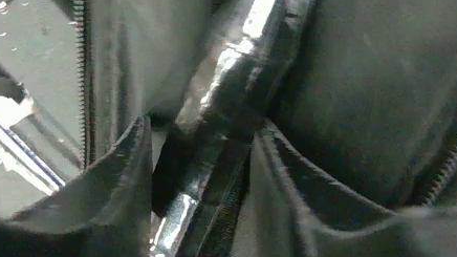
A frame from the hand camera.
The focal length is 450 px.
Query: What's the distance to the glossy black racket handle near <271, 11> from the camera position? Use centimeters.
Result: 12.3
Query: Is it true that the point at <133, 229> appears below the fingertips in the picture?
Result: yes
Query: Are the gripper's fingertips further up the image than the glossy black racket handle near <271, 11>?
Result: no
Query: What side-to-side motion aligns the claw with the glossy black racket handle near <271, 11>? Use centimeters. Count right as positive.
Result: 1.8
